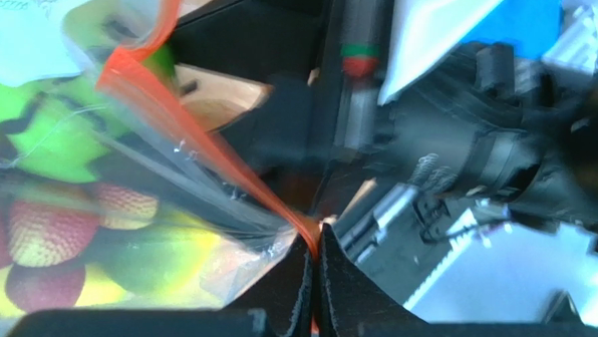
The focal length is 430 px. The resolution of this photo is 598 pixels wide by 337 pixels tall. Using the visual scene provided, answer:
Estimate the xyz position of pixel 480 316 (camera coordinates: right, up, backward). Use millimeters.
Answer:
(256, -209, -594)

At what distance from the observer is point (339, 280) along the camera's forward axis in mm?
94

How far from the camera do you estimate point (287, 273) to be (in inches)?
3.87

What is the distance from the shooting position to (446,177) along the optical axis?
0.478 ft

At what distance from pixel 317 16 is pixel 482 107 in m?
0.076

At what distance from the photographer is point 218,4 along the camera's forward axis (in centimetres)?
18.1

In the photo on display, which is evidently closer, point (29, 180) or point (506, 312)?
point (29, 180)

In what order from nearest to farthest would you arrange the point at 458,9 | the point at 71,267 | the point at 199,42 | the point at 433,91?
the point at 458,9, the point at 433,91, the point at 199,42, the point at 71,267

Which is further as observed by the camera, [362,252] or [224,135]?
[362,252]

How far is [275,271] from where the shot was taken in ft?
0.328

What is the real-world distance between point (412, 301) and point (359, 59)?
0.454 m

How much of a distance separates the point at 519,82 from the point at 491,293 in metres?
0.541

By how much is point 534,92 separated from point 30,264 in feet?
0.780

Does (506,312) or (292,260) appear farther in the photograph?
(506,312)

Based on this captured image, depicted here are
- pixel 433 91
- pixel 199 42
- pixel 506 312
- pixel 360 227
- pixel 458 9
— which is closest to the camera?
pixel 458 9

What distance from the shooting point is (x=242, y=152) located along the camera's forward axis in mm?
131

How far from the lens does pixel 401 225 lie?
1.578 ft

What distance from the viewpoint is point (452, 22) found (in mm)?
106

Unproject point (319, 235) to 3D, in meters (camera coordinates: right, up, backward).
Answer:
(0.006, -0.020, -0.132)

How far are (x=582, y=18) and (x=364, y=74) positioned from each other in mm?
642

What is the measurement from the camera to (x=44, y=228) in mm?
220

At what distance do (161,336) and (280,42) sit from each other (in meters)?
0.170

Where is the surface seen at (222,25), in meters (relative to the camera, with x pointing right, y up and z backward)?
(-0.032, 0.060, -0.185)
